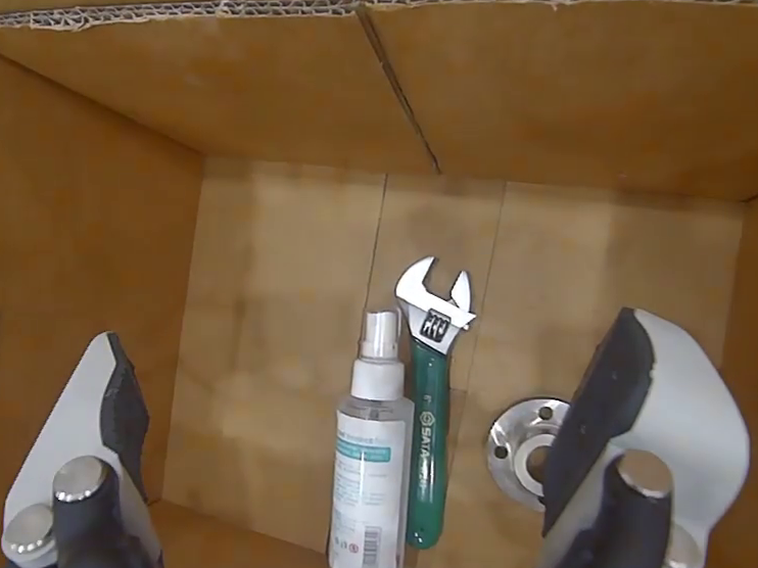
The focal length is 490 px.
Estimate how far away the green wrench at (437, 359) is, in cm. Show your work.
Real size ~ 13.7 cm
Opposite edges: (432, 256), (445, 515)
Apparent size = sqrt((445 - 432)**2 + (515 - 256)**2) = 259 px
Depth = focal length * real size / apparent size = 490 * 13.7 / 259 = 25.9 cm
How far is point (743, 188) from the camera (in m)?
0.19
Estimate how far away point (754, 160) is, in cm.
16.4
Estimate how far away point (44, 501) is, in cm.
8.3
